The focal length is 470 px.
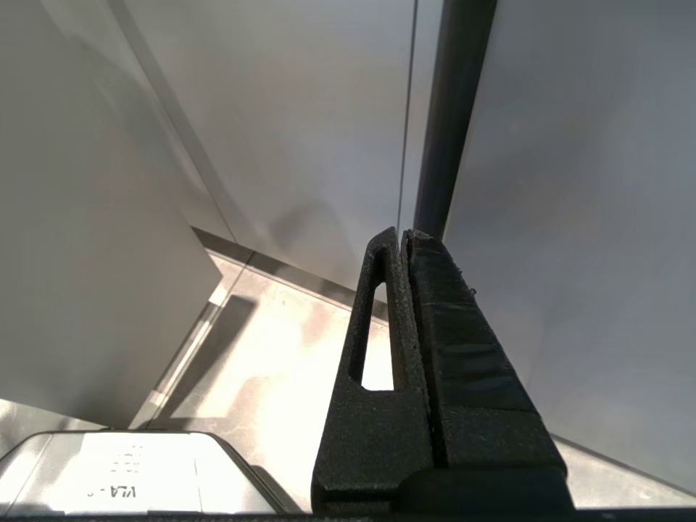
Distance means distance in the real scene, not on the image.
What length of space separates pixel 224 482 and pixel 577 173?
1.809 ft

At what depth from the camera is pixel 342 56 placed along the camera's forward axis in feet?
1.24

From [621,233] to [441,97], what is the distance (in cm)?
17.2

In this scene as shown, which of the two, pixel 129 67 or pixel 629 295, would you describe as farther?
pixel 129 67

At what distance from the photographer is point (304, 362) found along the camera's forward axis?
2.907 ft

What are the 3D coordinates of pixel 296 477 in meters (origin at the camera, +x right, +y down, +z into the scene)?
(-0.087, 0.370, 0.801)

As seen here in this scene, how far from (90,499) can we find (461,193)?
0.60 meters

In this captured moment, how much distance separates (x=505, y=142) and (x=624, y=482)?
0.70m

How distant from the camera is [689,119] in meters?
0.21

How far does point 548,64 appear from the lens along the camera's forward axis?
215 millimetres

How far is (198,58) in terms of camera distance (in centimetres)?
46.2

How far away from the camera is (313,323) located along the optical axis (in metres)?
0.92

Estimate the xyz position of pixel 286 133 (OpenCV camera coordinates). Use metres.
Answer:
(-0.066, -0.137, 0.503)

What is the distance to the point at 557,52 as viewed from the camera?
8.19 inches

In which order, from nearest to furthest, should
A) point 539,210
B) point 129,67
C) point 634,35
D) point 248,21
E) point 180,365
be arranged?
point 634,35 < point 539,210 < point 248,21 < point 129,67 < point 180,365

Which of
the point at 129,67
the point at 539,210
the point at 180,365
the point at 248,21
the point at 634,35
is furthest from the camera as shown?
the point at 180,365

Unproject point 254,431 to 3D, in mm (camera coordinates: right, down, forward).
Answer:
(-167, 305, 839)

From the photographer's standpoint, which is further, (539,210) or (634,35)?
(539,210)

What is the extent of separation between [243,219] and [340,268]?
176mm

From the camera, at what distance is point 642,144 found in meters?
0.23

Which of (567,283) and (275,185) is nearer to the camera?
(567,283)

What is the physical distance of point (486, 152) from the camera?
27.8cm

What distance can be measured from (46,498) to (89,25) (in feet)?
1.88
